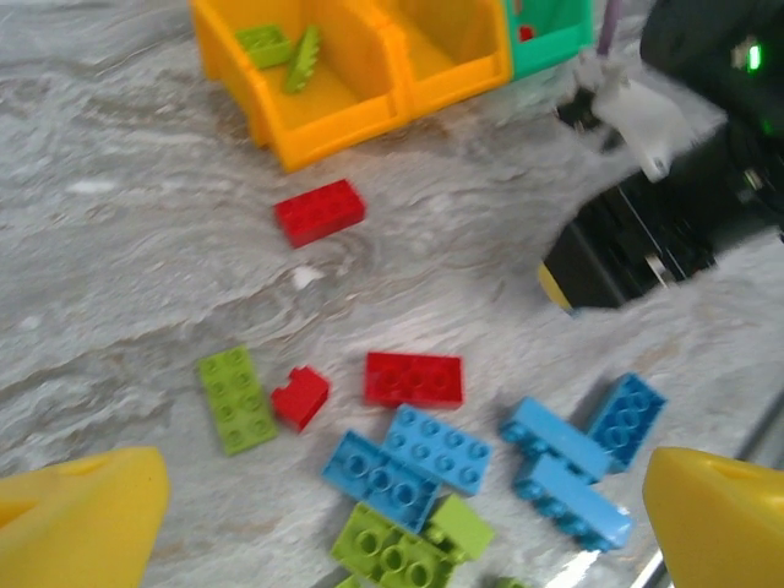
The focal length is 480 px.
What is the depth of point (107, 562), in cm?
7.6
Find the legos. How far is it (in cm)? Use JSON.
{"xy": [423, 448], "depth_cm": 29.1}
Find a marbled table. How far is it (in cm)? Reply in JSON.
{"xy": [124, 244], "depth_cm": 34.5}
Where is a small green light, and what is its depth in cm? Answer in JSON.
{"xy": [753, 55], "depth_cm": 15.7}
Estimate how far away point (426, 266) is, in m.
0.38
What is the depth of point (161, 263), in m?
0.34
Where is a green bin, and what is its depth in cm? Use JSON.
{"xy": [551, 49], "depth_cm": 47.5}
